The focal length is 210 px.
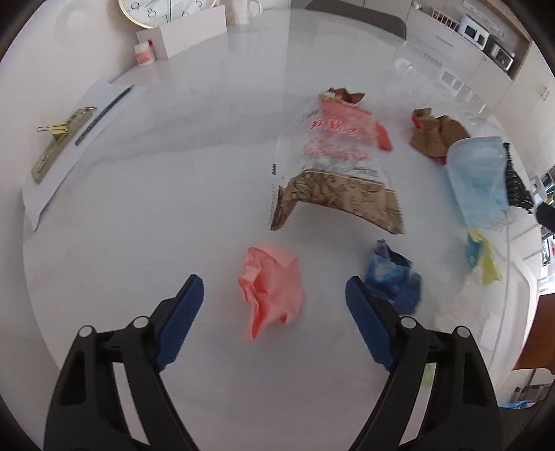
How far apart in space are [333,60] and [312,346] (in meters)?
0.416

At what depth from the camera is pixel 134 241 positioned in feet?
0.503

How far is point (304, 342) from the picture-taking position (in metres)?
0.129

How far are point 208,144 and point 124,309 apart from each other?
0.560 feet

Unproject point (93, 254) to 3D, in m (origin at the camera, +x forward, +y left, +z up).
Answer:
(0.147, 0.169, -0.027)

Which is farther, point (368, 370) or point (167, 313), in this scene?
point (368, 370)

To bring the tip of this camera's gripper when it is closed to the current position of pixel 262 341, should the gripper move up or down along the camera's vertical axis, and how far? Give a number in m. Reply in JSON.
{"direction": "down", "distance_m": 0.044}

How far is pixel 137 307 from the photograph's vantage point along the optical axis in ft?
0.437

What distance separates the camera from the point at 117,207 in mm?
165

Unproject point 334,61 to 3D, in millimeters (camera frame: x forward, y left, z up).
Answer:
(283, -108, 290)

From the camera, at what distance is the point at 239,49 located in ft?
0.977

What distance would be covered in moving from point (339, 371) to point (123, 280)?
0.594 feet

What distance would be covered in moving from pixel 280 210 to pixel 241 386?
4.94 inches

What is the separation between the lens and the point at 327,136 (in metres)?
0.127

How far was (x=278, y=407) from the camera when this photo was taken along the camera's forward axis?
4.31 inches

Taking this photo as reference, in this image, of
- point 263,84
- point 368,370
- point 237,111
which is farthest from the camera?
point 263,84

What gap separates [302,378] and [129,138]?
300mm

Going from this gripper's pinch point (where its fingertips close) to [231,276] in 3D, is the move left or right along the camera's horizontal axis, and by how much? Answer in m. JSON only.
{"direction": "left", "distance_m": 0.029}

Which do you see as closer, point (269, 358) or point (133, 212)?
point (269, 358)

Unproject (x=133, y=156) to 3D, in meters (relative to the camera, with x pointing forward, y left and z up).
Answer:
(0.189, 0.154, 0.076)

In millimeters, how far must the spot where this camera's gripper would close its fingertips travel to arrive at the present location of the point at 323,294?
40

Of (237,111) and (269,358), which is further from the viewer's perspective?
(237,111)

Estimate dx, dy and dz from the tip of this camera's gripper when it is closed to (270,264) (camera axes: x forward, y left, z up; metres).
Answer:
(0.009, 0.002, 0.009)

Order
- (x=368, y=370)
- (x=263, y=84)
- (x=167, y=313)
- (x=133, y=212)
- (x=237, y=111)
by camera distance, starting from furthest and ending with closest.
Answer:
(x=263, y=84) > (x=237, y=111) > (x=133, y=212) > (x=368, y=370) > (x=167, y=313)

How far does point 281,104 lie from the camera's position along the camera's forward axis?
8.67 inches

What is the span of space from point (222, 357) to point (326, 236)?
117 mm

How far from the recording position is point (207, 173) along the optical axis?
7.06 inches
